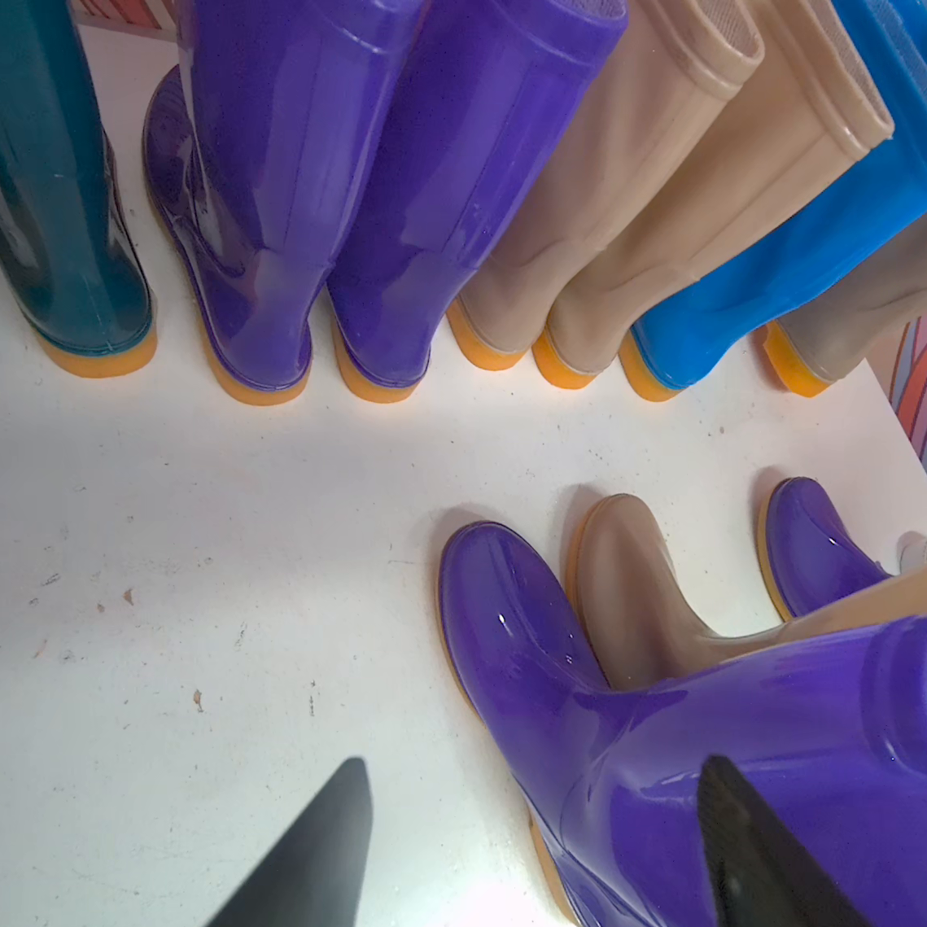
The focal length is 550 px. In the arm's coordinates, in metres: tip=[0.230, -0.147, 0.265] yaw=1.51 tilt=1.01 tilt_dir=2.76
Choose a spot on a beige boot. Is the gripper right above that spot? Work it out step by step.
Beige boot: at (691, 49)
Spot straight below the gripper: (330, 779)
Offset right in the image ≈ 0.068 m
Offset up in the image ≈ 0.253 m
Image right, in the arm's axes = (cos(yaw), sin(yaw)) = (cos(1.51), sin(1.51)) = (0.061, 0.998)
Image up, in the arm's axes = (-sin(yaw), cos(yaw)) = (-0.998, 0.061)
Move = offset right * image right + offset up * image up = 0.068 * (0.061, 0.998) + 0.253 * (-0.998, 0.061) = (-0.248, 0.083) m
Goal = tip + move = (0.230, -0.147) + (-0.248, 0.083) = (-0.018, -0.064) m
Distance to move = sqrt((-0.248)^2 + 0.083^2) = 0.262 m
Lined up (within 0.02 m)? 0.262 >= 0.02, so no
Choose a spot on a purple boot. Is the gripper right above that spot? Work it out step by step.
Purple boot: at (507, 59)
Spot straight below the gripper: (330, 779)
Offset right in the image ≈ -0.009 m, after correcting for the viewing angle (in raw pixels, the point is right of the landing spot)
Offset up in the image ≈ 0.201 m
Image right, in the arm's axes = (cos(yaw), sin(yaw)) = (cos(1.51), sin(1.51)) = (0.061, 0.998)
Image up, in the arm's axes = (-sin(yaw), cos(yaw)) = (-0.998, 0.061)
Move = offset right * image right + offset up * image up = -0.009 * (0.061, 0.998) + 0.201 * (-0.998, 0.061) = (-0.201, 0.003) m
Goal = tip + move = (0.230, -0.147) + (-0.201, 0.003) = (0.029, -0.144) m
Distance to move = sqrt((-0.201)^2 + 0.003^2) = 0.201 m
Lined up (within 0.02 m)? 0.201 >= 0.02, so no
